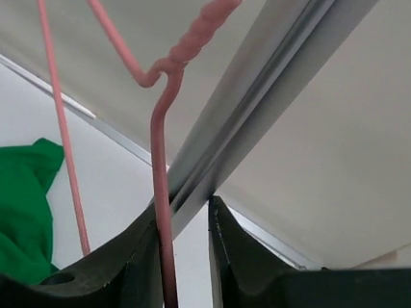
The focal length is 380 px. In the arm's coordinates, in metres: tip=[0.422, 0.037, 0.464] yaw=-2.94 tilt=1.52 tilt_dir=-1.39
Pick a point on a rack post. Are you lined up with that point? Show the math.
Rack post: at (277, 86)
Spot straight below the gripper: (189, 205)
Offset right in the picture ≈ -0.002 m
Offset up in the picture ≈ -0.002 m
Picture right, in the arm's axes = (cos(yaw), sin(yaw)) = (cos(-2.94), sin(-2.94)) = (-0.980, -0.200)
Picture up, in the arm's axes = (-sin(yaw), cos(yaw)) = (0.200, -0.980)
Move = offset right · picture right + offset up · picture up = -0.002 · (-0.980, -0.200) + (-0.002) · (0.200, -0.980) = (0.002, 0.002) m
Goal = tip + move = (0.422, 0.037) + (0.002, 0.002) = (0.424, 0.039) m
Length of the move = √(0.002² + 0.002²) = 0.003 m
Lined up (within 0.02 m)? 0.003 < 0.02, so yes
